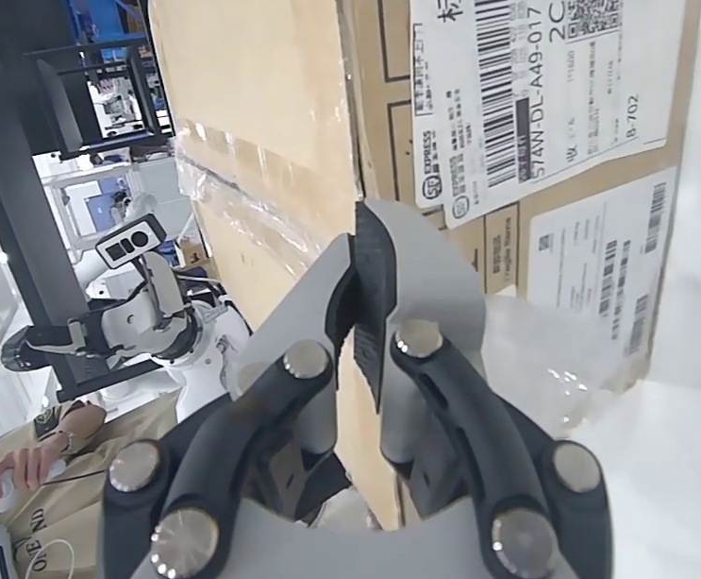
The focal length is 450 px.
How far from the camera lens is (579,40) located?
135 mm

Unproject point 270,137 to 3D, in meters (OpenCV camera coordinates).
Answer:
(-0.033, -0.058, 0.176)

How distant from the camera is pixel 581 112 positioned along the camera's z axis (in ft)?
0.490

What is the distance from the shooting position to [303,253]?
0.189 meters

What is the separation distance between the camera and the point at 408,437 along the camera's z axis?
9.2 centimetres

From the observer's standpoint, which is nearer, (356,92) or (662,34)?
(356,92)

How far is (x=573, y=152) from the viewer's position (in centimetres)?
15.6

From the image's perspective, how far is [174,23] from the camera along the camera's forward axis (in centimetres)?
25.1

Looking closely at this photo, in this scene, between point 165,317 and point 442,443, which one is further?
point 165,317

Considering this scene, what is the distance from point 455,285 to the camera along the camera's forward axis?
93 millimetres

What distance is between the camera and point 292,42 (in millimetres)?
133

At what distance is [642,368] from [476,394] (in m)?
0.216

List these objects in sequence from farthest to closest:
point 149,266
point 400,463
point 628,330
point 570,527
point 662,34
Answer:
point 149,266, point 628,330, point 662,34, point 400,463, point 570,527

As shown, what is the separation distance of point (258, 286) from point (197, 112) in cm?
10.9

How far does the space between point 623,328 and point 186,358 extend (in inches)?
18.14

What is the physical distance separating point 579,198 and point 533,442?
0.398 feet

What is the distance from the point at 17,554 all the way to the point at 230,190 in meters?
1.096

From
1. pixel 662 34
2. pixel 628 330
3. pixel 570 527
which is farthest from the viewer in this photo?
pixel 628 330

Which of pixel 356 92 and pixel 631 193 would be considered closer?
pixel 356 92

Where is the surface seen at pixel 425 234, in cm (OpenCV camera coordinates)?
(1.6, -1.1, 10.0)

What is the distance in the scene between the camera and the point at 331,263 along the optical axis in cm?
11.2

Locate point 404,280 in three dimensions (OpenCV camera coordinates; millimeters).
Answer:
(10, -1, 92)

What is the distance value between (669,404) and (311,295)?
0.755 ft
